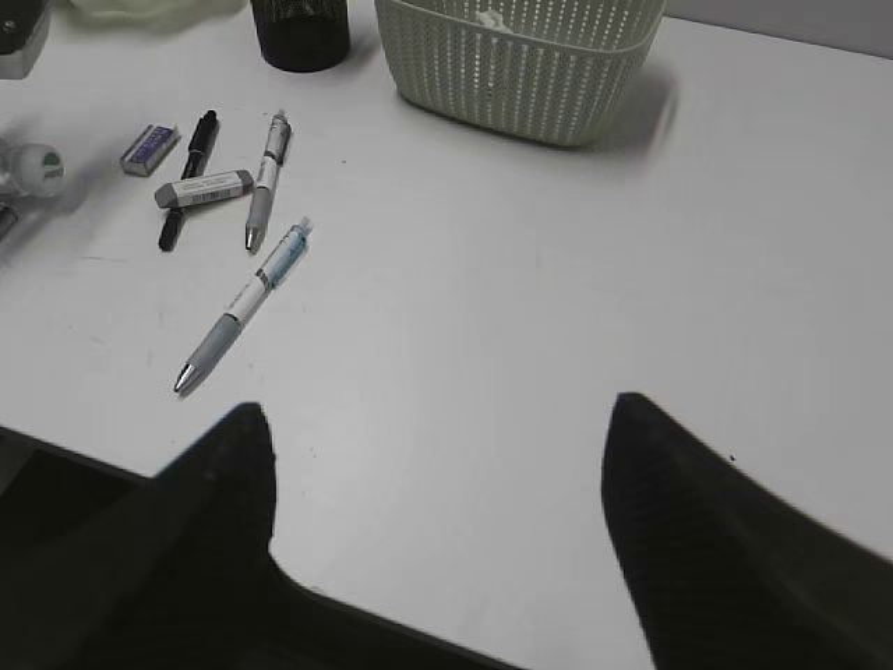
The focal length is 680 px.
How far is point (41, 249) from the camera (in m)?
0.443
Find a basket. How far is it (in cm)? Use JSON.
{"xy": [515, 56], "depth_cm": 46.2}
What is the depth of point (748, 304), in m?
0.424
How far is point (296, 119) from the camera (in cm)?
53.4
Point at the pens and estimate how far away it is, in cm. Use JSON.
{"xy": [240, 310], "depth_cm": 41.1}
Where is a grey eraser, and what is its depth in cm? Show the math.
Location: (204, 189)
Opposite edges: (155, 200), (253, 179)
Span in pixels = sqrt((253 - 155)^2 + (200 - 179)^2) = 100 px
Real span: about 6.5 cm
Depth = focal length * real span / span in pixels = 680 * 6.5 / 100 = 44.2 cm
